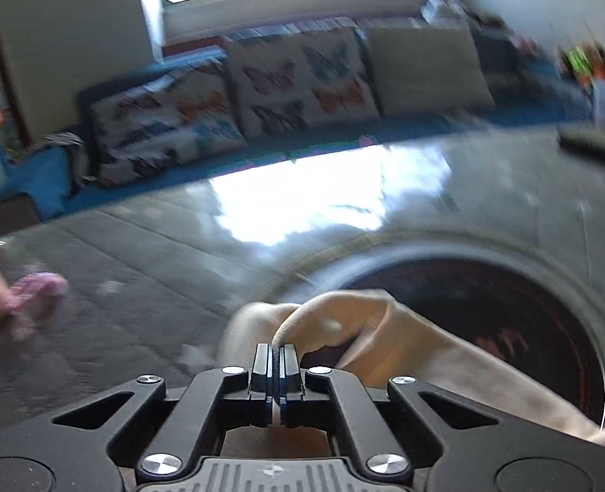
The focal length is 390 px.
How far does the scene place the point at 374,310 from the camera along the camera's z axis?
0.747ft

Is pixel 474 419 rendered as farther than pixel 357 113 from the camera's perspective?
No

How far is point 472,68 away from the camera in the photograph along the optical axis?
165.6cm

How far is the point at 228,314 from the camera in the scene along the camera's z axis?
295 millimetres

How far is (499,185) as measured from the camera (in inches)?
16.43

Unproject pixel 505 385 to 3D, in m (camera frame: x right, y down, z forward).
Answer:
(0.133, 0.088, 0.214)

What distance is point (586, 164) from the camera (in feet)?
1.490

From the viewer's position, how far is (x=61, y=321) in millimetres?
302

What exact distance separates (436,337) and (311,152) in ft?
3.925

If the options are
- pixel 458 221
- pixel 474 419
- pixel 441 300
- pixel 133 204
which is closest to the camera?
pixel 474 419

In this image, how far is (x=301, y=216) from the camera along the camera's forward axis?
15.84 inches

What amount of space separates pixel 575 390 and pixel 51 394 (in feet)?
1.252

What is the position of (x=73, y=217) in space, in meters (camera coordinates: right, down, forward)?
(-0.318, -0.043, 0.471)

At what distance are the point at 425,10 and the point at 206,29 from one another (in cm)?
131.0

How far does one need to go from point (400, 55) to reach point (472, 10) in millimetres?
1246

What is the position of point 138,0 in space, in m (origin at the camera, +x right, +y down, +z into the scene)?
(-0.750, -1.175, 1.439)

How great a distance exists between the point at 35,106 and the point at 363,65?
1636 mm

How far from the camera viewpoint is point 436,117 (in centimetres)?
159.8

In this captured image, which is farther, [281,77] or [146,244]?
[281,77]

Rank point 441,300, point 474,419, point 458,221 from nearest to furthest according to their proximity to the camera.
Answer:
point 474,419, point 441,300, point 458,221

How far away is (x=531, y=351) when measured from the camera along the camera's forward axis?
0.236 m

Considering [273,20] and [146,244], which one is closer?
[146,244]

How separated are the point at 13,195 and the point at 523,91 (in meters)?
2.400
